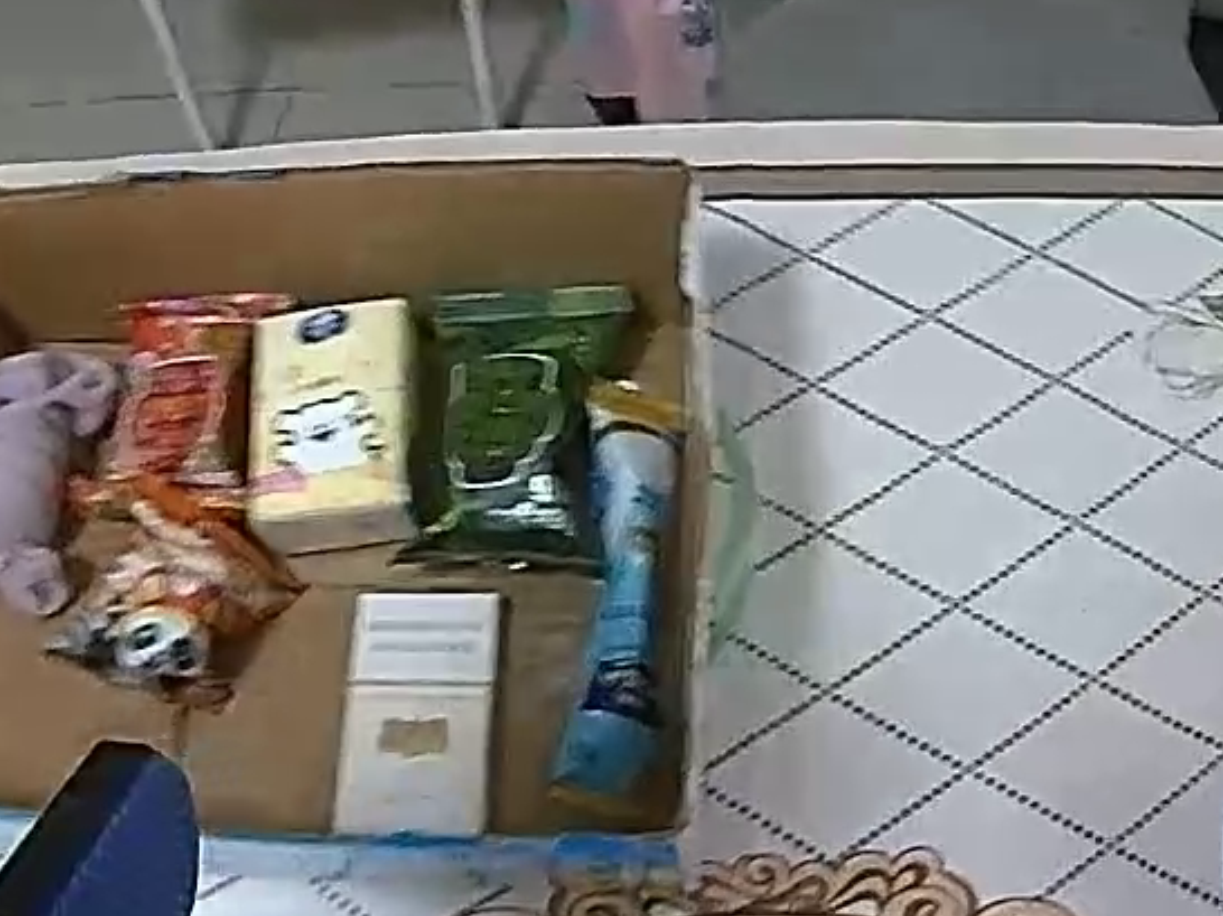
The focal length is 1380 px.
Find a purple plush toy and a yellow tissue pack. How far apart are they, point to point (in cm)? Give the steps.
Purple plush toy: pixel (19, 466), depth ≈ 53.5 cm
Yellow tissue pack: pixel (332, 422), depth ≈ 53.2 cm
Offset in the image plane ≈ 14.6 cm
Depth offset = 53.5 − 53.2 = 0.3 cm
Straight-line distance = √(offset in the image plane² + depth offset²) = √(14.6² + 0.3²) = 14.6 cm
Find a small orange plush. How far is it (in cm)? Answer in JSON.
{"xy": [153, 601], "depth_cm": 49.6}
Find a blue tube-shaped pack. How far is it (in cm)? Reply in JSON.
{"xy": [623, 619], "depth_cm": 50.1}
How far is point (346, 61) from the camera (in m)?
1.685
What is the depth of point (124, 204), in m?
0.536
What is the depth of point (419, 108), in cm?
163.9
